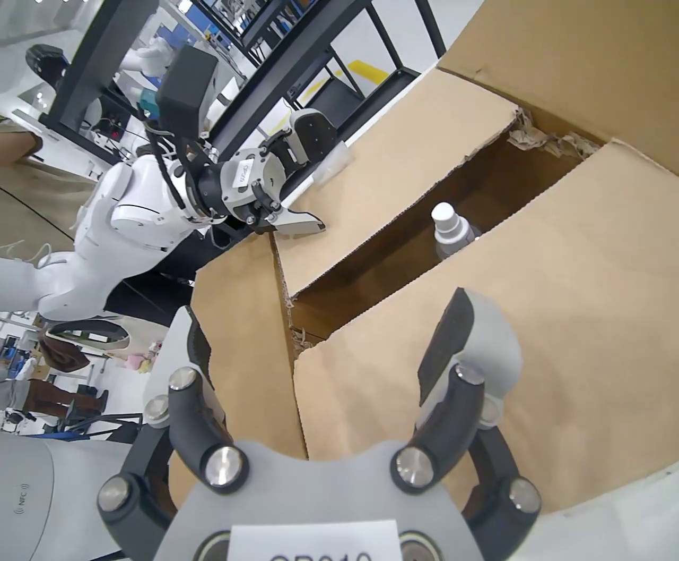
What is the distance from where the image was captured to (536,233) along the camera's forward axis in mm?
126

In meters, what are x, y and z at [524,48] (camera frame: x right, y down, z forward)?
(0.143, -0.169, 0.162)

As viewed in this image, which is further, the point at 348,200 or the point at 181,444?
the point at 348,200

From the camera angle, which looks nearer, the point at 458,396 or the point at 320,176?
the point at 458,396

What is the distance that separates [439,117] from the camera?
20.9 cm

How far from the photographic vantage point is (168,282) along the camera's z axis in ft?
2.391

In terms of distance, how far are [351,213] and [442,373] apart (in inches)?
7.27

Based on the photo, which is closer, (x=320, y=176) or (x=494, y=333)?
(x=494, y=333)

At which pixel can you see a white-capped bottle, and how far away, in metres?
(449, 225), 0.192 metres

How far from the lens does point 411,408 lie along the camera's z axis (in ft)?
0.447

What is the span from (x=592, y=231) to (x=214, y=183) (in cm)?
30.9

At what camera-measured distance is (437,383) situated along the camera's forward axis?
2.90 inches

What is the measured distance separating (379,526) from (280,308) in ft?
0.615

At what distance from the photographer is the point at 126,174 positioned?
0.962 feet

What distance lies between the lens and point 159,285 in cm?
70.2

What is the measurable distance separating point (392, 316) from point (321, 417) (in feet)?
0.259

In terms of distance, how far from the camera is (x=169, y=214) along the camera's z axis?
296 mm

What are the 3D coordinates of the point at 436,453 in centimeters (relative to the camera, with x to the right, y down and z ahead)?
(2.8, 4.2, 6.3)
